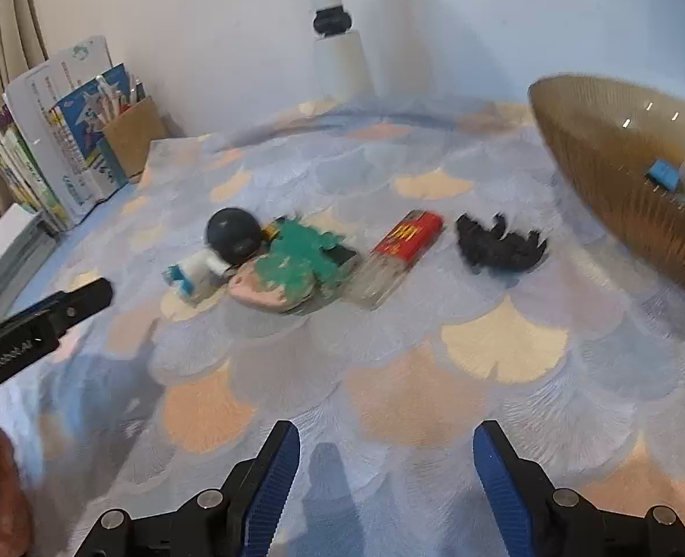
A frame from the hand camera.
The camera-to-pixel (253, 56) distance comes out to 40.4 centimeters.
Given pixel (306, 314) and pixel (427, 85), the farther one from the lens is pixel (427, 85).
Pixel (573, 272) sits 15.8 centimeters from the camera.
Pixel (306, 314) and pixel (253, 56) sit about 40.4 centimeters from each other.
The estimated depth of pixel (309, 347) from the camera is 16.7 centimeters.
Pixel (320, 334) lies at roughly 17.1 centimeters from the camera.
